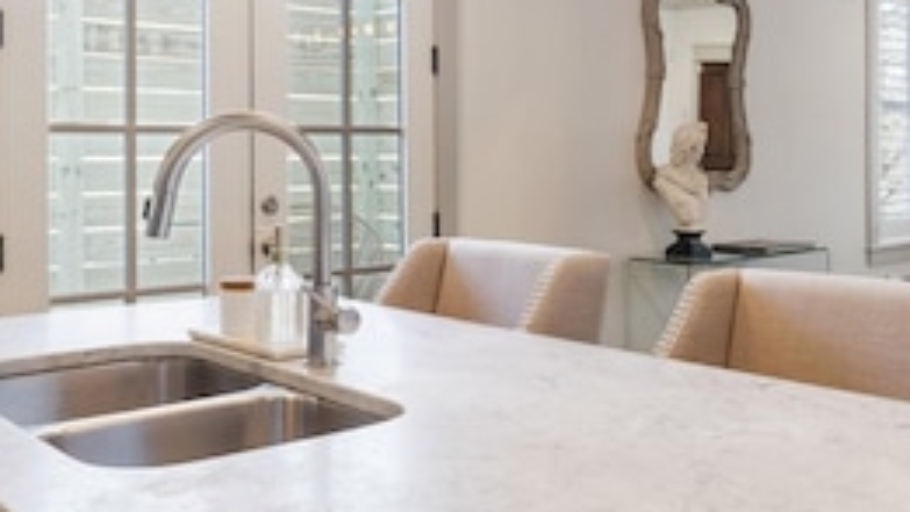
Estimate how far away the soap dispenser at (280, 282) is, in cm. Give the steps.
Edge pixels: (280, 224), (280, 354)
Real size ≈ 20.7 cm
Size in the image = 354 - 224 = 130 px
Focal length ≈ 1120 px
Distance = focal length * real size / size in the image = 1120 * 20.7 / 130 = 178.3 cm
